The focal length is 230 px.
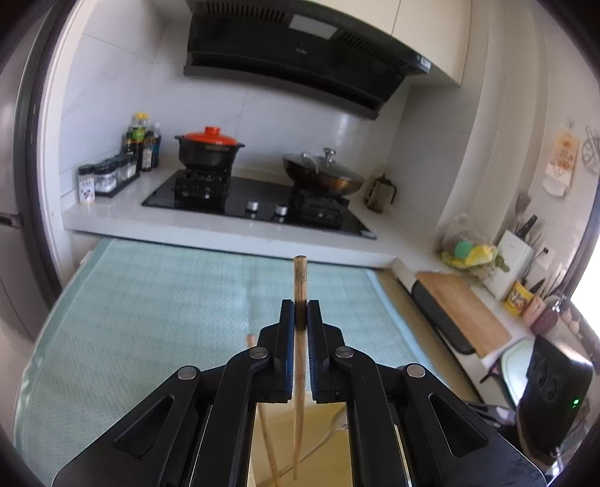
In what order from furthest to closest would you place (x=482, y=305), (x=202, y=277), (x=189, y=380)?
(x=482, y=305) > (x=202, y=277) > (x=189, y=380)

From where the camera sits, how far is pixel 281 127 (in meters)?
0.94

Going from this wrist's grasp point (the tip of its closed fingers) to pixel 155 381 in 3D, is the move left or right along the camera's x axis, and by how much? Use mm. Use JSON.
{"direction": "left", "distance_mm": 202}

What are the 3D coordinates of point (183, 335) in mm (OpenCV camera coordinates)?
(-190, 146, 332)

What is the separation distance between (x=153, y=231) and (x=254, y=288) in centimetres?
28.8

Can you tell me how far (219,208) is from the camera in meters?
0.64

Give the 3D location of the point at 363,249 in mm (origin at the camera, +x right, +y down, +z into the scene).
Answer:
(195, 5, 670)

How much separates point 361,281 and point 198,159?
61.7 centimetres

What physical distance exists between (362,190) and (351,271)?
26.34 inches

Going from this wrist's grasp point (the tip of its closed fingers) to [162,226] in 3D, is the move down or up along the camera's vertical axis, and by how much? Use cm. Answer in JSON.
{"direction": "up", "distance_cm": 8.6}

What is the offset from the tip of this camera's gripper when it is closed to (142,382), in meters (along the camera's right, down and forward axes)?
(-0.220, 0.157, 0.101)

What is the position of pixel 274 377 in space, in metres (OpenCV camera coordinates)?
(-0.008, 0.047, 0.074)

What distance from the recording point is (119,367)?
23.1cm

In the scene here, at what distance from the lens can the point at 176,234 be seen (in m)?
0.51

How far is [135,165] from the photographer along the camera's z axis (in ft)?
2.23

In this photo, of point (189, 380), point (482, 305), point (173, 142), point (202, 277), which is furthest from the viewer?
point (173, 142)

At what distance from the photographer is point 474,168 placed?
68.2cm

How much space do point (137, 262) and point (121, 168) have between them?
39.9 cm

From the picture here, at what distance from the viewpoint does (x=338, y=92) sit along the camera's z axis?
82.5 centimetres

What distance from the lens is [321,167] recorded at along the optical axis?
0.71m

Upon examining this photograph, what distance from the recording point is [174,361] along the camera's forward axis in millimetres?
284

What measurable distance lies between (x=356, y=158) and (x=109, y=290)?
113.8 cm

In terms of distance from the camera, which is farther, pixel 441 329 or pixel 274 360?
pixel 441 329

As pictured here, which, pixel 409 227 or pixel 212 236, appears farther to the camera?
pixel 409 227

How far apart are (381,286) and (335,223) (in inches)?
10.69

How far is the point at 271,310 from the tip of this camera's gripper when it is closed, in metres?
0.33
